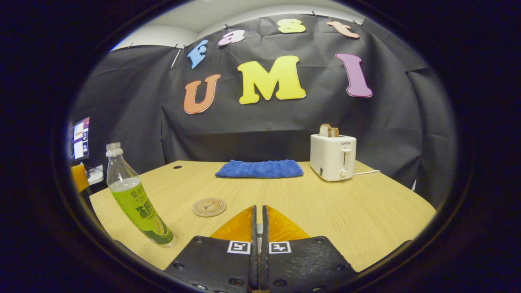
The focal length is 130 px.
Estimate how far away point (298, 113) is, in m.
0.594
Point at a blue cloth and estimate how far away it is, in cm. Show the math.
Position in the image: (272, 169)
Edges: (220, 169), (301, 168)
Apparent span = √((301 - 220)² + (169 - 168)²) = 81 px
Physical span ≈ 35.6 cm
Distance = focal length × physical span / apparent span = 130 × 35.6 / 81 = 57.1 cm
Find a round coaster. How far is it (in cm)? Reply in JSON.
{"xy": [209, 206], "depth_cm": 28.4}
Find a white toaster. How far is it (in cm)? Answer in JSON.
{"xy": [333, 149], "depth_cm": 36.7}
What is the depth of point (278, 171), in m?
0.507
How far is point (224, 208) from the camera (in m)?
0.282
